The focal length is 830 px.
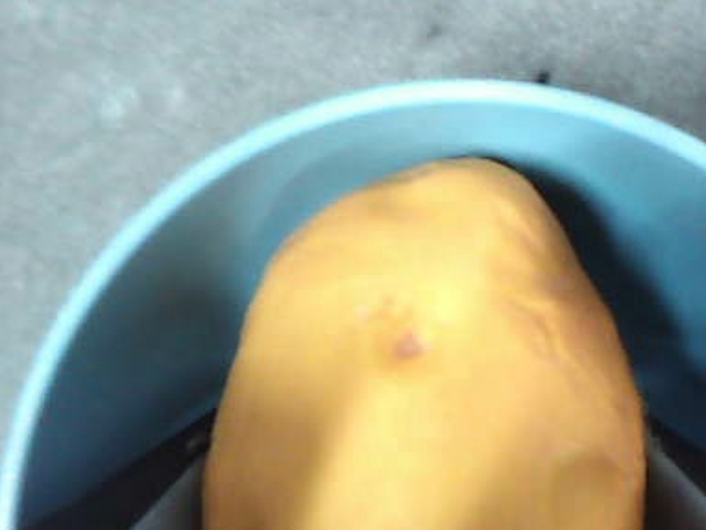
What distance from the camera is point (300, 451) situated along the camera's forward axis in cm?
9.3

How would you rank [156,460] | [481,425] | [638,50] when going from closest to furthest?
[481,425] → [156,460] → [638,50]

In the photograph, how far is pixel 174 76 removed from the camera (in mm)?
178

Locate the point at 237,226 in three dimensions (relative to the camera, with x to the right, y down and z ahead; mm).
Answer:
(-17, -6, 128)

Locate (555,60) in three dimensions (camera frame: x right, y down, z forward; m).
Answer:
(0.040, -0.041, 0.163)

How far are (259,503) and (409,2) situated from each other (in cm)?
11.2

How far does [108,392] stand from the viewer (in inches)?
5.02

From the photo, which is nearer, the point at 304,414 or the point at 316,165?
the point at 304,414

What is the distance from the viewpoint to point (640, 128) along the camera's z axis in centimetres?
10.8

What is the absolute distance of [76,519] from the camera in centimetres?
9.6

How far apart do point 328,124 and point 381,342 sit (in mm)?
35

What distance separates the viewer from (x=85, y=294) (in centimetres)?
11.9

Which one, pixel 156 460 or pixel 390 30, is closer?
pixel 156 460

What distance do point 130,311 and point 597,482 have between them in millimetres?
71

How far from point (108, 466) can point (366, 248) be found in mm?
57

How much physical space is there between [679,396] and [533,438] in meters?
0.067

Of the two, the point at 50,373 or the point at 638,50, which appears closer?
the point at 50,373

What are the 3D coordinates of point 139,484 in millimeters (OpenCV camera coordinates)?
(-26, 27, 105)

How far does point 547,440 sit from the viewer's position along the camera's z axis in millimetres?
90

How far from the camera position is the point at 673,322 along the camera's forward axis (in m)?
0.139

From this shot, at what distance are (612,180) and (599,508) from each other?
0.170 feet

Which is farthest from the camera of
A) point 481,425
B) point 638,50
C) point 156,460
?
point 638,50

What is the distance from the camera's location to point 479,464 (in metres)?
0.087
